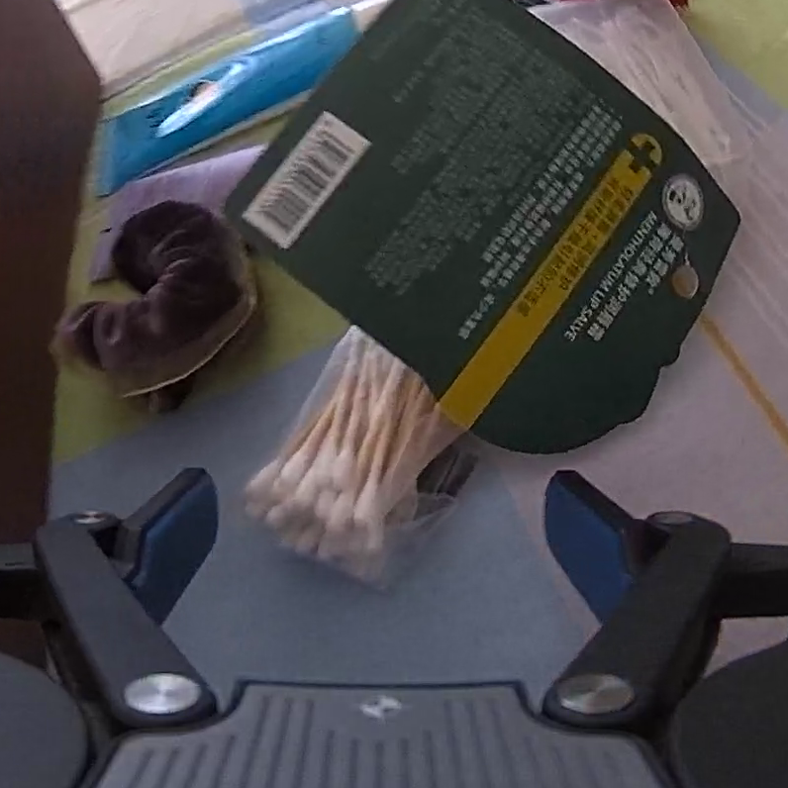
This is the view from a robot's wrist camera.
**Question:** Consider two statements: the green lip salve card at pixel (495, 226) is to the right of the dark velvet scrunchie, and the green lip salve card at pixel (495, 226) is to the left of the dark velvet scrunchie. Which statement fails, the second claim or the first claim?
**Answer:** The second claim

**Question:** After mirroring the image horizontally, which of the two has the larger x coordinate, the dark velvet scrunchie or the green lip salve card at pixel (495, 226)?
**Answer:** The dark velvet scrunchie

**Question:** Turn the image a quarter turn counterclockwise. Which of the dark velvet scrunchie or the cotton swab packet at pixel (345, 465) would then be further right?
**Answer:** The cotton swab packet

